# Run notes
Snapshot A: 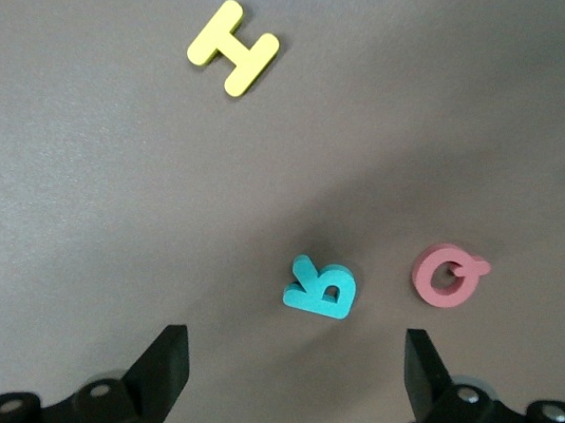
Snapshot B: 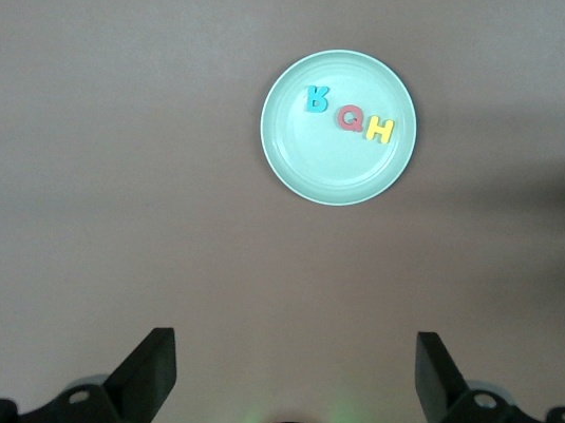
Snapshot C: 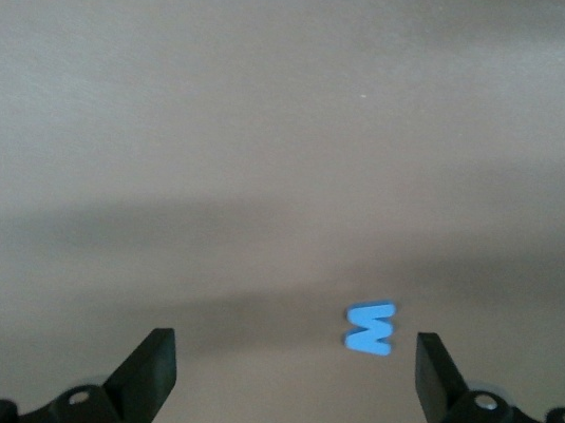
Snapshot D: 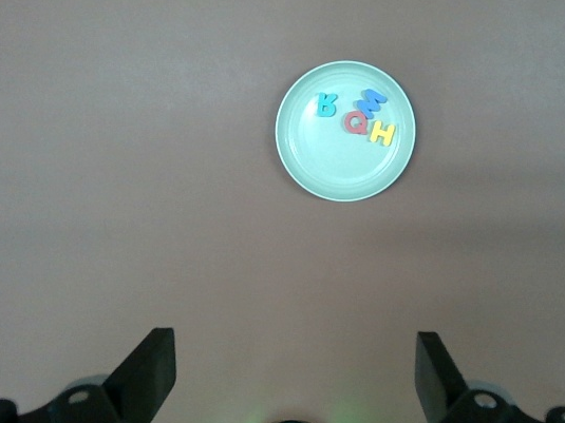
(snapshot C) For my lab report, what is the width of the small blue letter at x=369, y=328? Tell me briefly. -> The small blue letter at x=369, y=328: about 2.8 centimetres.
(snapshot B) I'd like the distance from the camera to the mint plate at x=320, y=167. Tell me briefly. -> Somewhere near 56.2 centimetres.
